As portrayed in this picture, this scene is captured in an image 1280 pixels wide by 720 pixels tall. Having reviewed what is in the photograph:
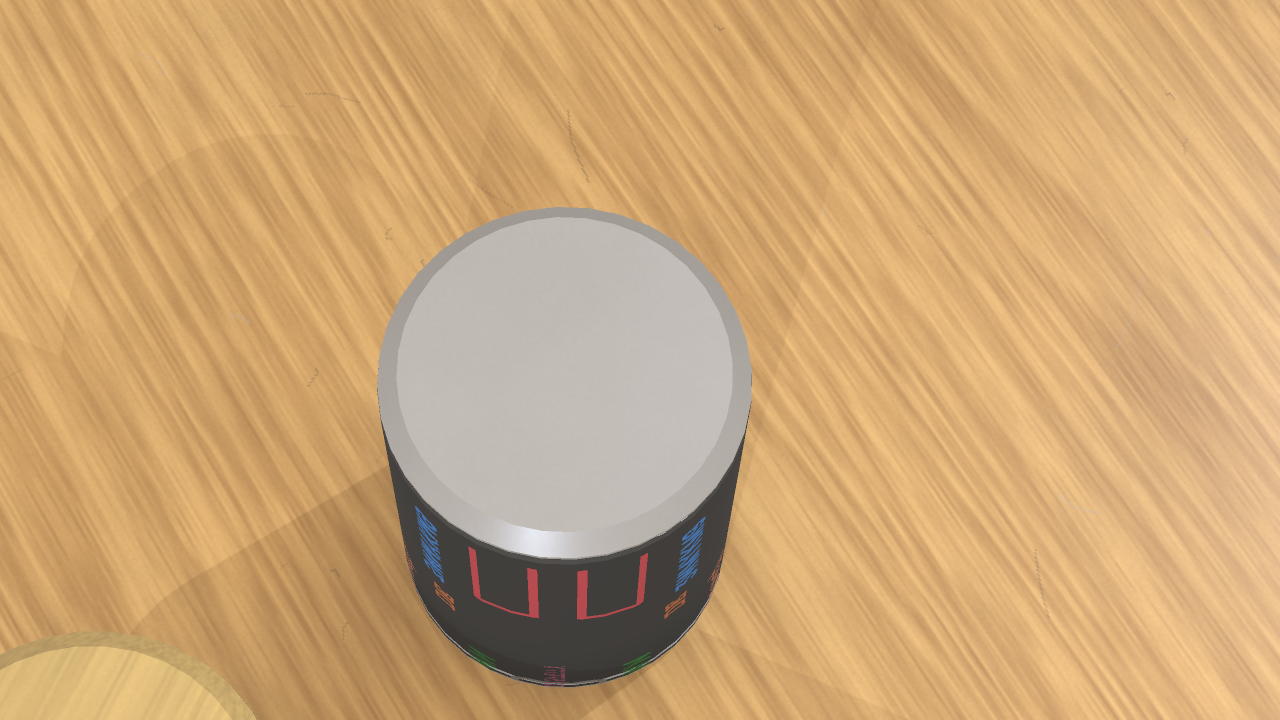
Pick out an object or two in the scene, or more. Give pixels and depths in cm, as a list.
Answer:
- can (564, 441): 53.6 cm

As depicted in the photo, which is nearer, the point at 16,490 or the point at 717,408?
the point at 717,408

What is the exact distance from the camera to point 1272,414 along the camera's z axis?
660 millimetres

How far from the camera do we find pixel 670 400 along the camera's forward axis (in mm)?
540

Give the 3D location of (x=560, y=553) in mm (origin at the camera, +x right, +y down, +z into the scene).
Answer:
(-15, 37, 532)

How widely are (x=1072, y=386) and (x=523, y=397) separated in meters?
0.175

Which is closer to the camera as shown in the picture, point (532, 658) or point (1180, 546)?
point (532, 658)

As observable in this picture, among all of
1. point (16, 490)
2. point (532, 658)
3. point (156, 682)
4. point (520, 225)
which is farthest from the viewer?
point (16, 490)

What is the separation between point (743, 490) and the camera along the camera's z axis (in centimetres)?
65.0

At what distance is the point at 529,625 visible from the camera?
0.580 metres

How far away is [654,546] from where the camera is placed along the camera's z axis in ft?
1.774

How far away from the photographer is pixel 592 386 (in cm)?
54.1

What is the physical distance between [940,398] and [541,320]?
14.7 centimetres

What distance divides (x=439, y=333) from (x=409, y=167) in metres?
0.141

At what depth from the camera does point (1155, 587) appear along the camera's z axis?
0.644 m

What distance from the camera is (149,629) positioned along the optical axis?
0.634m

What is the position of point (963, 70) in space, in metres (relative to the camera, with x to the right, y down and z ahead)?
(0.081, -0.072, 0.690)

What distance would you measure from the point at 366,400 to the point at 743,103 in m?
0.120
